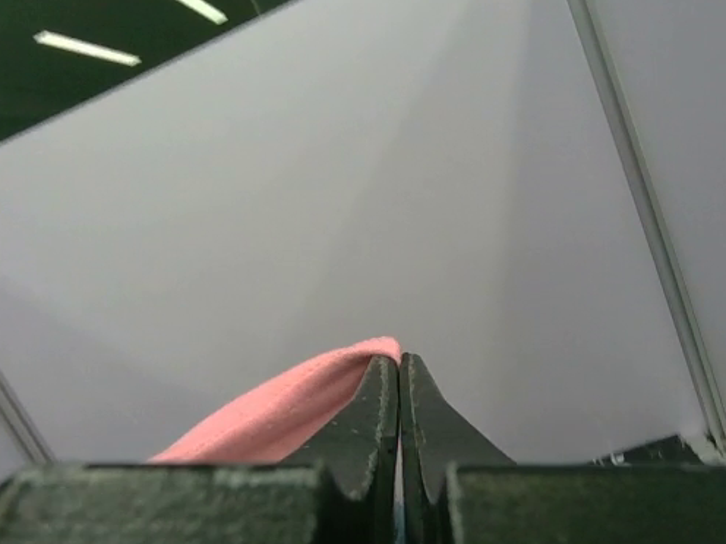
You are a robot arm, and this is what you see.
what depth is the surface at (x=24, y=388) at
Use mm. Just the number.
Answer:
1121
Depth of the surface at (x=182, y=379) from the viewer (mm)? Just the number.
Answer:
1075
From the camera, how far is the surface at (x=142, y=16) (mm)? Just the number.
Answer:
2824
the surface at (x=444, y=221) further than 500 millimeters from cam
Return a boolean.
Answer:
true
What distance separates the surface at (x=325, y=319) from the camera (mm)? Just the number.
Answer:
1016
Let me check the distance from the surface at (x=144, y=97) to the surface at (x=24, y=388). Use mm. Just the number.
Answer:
601
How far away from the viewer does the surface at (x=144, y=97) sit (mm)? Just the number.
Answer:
972
